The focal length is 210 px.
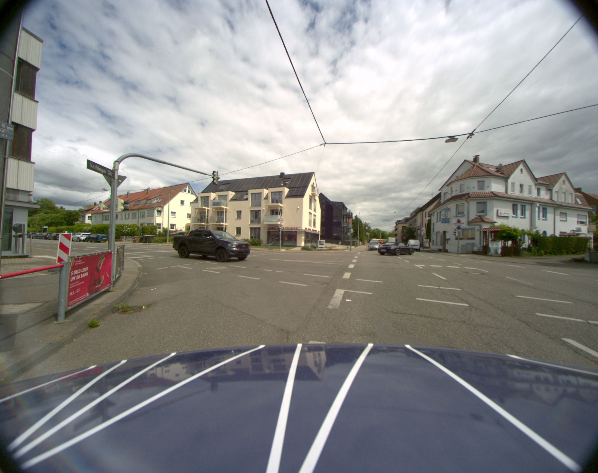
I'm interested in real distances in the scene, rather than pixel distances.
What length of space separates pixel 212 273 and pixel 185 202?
47.8 meters

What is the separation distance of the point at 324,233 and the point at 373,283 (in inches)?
1603

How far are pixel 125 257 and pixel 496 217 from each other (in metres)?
38.8

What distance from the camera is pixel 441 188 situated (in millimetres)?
34340

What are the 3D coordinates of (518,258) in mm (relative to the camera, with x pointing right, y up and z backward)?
(22539, -1976, -21627)

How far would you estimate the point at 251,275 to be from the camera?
8798mm

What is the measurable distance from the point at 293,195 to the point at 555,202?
37.9 metres

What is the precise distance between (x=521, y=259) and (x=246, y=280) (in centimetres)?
2703

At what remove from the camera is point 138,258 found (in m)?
13.4

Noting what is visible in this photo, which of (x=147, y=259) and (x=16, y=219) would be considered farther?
(x=147, y=259)

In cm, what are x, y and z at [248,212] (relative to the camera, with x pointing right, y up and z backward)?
(-837, 420, -3401)

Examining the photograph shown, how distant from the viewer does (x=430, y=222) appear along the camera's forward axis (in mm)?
46971

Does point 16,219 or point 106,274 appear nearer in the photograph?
point 106,274

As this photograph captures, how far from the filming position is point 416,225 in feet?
216

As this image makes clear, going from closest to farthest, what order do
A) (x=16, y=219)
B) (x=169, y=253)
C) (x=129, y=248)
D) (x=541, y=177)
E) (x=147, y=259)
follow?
1. (x=16, y=219)
2. (x=147, y=259)
3. (x=169, y=253)
4. (x=129, y=248)
5. (x=541, y=177)

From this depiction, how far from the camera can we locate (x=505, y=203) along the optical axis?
27.3 metres

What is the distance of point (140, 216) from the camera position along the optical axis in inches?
1962

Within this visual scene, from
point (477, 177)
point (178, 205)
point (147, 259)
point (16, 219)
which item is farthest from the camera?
point (178, 205)

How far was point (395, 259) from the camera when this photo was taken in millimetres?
15983

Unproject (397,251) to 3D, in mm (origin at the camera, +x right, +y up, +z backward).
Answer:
(8912, -1191, -19294)

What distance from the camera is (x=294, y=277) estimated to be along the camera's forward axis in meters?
8.43

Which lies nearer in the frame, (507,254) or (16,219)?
(16,219)

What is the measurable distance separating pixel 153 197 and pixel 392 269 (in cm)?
5668
